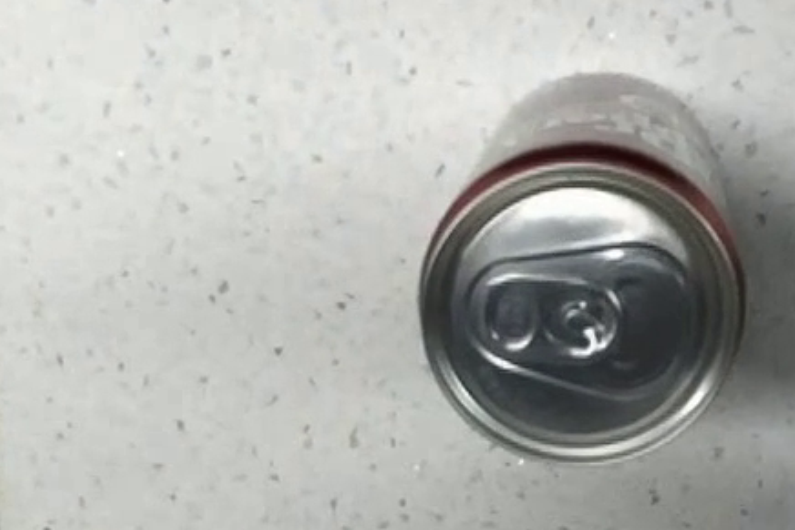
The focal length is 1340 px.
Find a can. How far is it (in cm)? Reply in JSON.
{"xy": [582, 295], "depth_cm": 22.5}
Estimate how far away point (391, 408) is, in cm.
35.0
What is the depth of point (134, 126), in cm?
33.1
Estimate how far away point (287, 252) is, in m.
0.337
